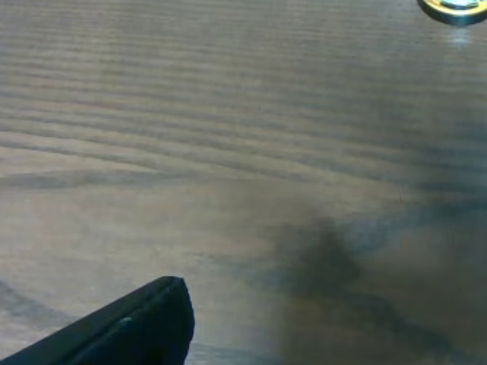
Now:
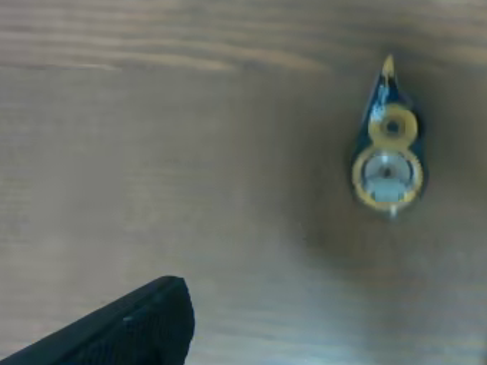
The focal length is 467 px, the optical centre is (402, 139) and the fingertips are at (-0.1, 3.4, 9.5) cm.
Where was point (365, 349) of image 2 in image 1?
[432, 153]
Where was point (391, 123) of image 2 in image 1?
out of view
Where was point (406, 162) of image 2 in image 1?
out of view
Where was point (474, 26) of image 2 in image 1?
out of view
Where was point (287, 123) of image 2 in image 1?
out of view
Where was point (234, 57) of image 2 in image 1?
out of view
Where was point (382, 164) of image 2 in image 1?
out of view
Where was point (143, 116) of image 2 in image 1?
out of view
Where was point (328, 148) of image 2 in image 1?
out of view
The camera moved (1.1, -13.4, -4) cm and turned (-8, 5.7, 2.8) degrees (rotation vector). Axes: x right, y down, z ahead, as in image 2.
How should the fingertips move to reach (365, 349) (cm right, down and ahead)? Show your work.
Match in image 1: (432, 153)
Lens distortion: small
With the camera's turn undone = (432, 153) rotated by (8, -5.7, -2.8) degrees = (385, 87)
Parallax in y = 87 - 349 = -262 px
Pixels from centre = 87 - 139 = -52 px
Depth = (focal length * move down - pixels from centre * move ahead) / parallax = (467 * (-13.4) - (-52) * (-4)) / (-262) = (-6257.8 - 208) / (-262) = -6465.8 / (-262) = 24.7 cm
Right of the camera = (x - centre x) * depth / focal length = (365 - 402) * 24.7 / 467 = -2.0 cm
Down from the camera = (y - centre y) * depth / focal length = (349 - 139) * 24.7 / 467 = 11.1 cm
From the fingertips = (right, down, depth) - fingertips = (-2.0, 11.1, 24.7) - (-0.1, 3.4, 9.5) = (-1.9, 7.7, 15.2) cm
Is that point where the fingertips would close? no
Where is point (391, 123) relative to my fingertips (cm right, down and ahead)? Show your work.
Match in image 1: out of view, so can't triangulate
Depth by eye ~ 27.3 cm
Right of the camera = (x - centre x) * depth / focal length = (391 - 402) * 27.3 / 467 = -0.6 cm
Down from the camera = (y - centre y) * depth / focal length = (123 - 139) * 27.3 / 467 = -0.9 cm
From the fingertips = (right, down, depth) - fingertips = (-0.6, -0.9, 27.3) - (-0.1, 3.4, 9.5) = (-0.5, -4.3, 17.8) cm
Is that point where the fingertips would close? no
